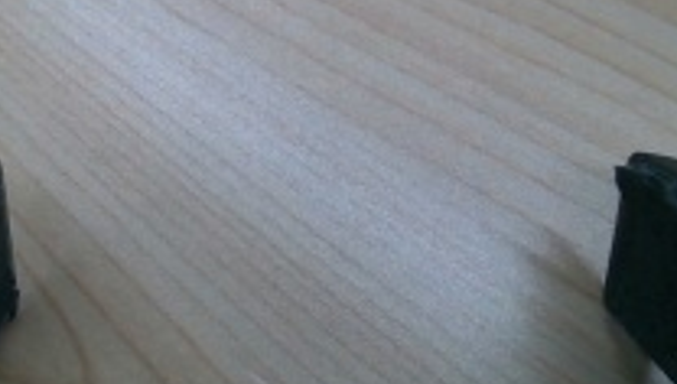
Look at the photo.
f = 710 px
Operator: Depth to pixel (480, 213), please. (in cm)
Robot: It's about 11.0 centimetres away.
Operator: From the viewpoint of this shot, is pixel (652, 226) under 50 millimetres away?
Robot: no
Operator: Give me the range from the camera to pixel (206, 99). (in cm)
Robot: Estimated at 11.2 centimetres.
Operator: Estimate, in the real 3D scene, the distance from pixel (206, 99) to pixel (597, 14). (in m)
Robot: ~0.070 metres
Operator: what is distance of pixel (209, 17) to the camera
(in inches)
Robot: The depth is 4.7 inches.
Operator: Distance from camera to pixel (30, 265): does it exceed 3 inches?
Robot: yes
